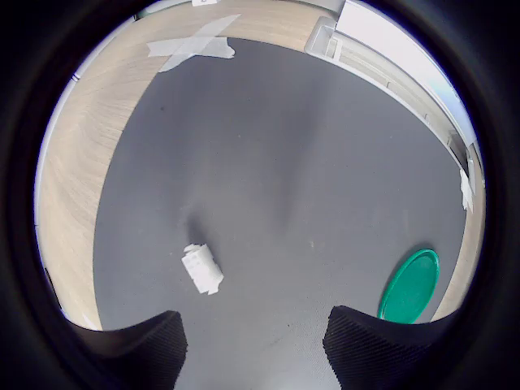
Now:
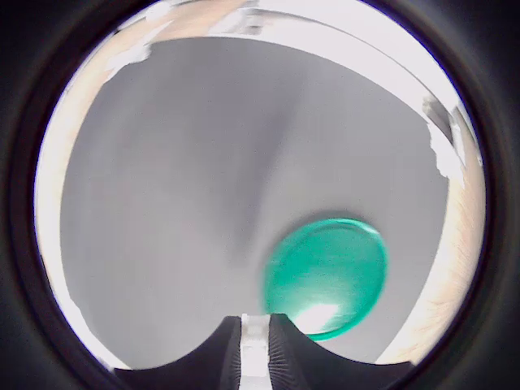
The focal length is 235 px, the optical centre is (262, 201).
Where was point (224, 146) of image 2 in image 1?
[369, 196]
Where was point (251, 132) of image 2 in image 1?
[386, 184]
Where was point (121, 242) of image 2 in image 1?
[248, 292]
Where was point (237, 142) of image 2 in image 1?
[378, 193]
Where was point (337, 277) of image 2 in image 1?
[416, 287]
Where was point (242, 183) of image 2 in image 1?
[380, 229]
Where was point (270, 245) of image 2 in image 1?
[390, 273]
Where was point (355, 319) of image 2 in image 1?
[416, 313]
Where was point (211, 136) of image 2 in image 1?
[358, 185]
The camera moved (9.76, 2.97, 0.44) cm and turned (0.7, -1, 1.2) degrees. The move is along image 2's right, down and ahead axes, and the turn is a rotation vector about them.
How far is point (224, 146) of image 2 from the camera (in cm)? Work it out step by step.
In image 1: (369, 196)
Lens distortion: too large to triangulate
Depth ~ 13.5 cm
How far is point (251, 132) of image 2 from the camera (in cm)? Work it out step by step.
In image 1: (386, 184)
Lens distortion: too large to triangulate
Depth ~ 13.6 cm
